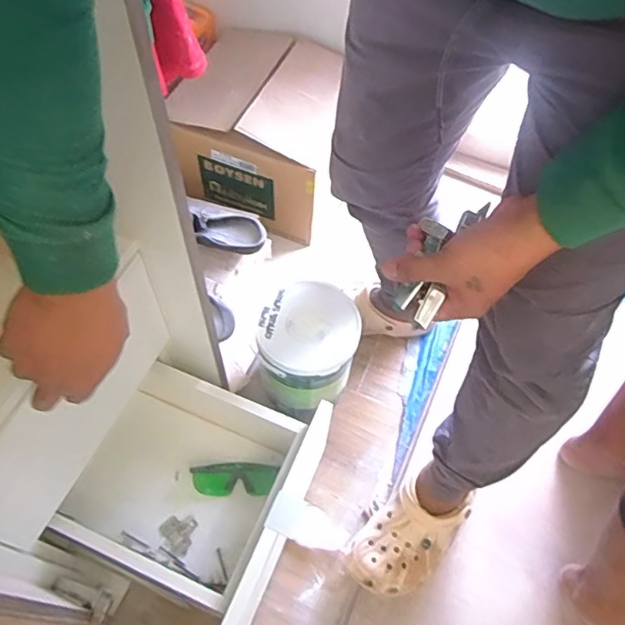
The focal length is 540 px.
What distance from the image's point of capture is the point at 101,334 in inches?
16.65

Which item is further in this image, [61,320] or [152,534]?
[152,534]

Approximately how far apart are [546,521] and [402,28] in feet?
2.57

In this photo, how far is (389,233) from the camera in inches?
32.28

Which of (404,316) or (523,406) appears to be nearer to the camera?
(523,406)

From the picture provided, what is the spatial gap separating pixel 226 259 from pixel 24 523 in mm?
541

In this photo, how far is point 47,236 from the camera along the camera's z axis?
13.44 inches

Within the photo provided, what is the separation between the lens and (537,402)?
1.874 ft

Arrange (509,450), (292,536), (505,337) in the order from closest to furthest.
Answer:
(505,337) < (509,450) < (292,536)

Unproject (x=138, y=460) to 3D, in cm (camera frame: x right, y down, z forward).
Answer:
(-28.3, 24.1, 87.3)

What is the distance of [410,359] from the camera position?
43.47 inches

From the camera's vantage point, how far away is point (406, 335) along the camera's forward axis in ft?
3.68

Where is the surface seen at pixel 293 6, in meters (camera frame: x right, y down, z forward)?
(-0.038, -0.619, 1.084)

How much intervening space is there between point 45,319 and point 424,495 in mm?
624

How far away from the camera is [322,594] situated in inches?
34.23

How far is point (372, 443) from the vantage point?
1006 millimetres

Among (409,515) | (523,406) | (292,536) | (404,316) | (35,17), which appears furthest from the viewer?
(404,316)

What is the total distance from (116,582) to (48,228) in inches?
28.23

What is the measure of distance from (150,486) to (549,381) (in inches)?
25.32

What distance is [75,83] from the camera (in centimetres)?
29.2

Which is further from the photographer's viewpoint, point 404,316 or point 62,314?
point 404,316

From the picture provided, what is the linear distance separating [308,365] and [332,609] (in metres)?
0.39

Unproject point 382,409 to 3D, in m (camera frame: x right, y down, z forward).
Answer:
(0.136, 0.191, 1.049)
